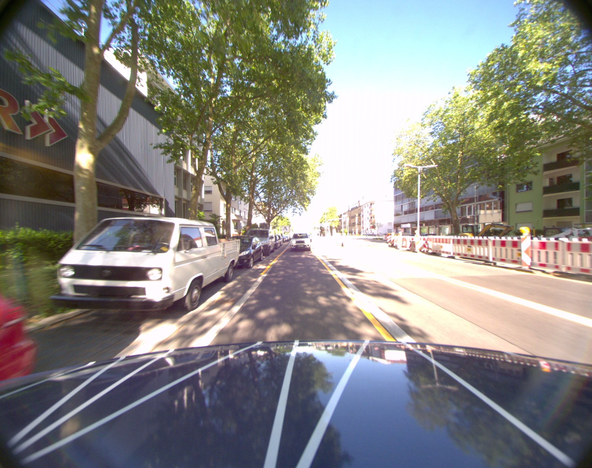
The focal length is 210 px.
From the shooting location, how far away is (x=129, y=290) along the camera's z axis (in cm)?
321

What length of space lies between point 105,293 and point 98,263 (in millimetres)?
480

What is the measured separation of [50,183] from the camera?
10332 millimetres

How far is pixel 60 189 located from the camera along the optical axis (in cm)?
1071

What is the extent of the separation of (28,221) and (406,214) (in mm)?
63961

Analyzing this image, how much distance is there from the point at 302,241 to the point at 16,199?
52.8ft

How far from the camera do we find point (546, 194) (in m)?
24.9

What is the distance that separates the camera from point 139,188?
16.0m

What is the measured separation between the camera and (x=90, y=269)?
3.20 metres

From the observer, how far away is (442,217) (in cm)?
4313

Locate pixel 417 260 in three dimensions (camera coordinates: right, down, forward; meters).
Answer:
(6.33, 1.29, 10.95)

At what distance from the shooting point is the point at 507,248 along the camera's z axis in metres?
7.74

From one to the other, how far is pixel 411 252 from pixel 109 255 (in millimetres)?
16168

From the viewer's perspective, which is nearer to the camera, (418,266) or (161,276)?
(161,276)

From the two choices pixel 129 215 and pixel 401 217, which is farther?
pixel 401 217

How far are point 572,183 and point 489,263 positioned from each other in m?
29.2

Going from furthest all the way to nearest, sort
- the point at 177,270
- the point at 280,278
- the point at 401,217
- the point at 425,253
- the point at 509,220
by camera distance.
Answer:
the point at 401,217, the point at 509,220, the point at 425,253, the point at 280,278, the point at 177,270

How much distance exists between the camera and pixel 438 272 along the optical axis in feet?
26.1

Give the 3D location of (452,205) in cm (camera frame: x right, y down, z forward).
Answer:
(2189, -429, 2928)

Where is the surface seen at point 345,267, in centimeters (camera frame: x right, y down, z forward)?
(223, 145, 962)

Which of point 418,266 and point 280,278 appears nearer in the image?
point 280,278

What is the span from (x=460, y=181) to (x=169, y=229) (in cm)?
3564

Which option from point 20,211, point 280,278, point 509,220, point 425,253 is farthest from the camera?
point 509,220
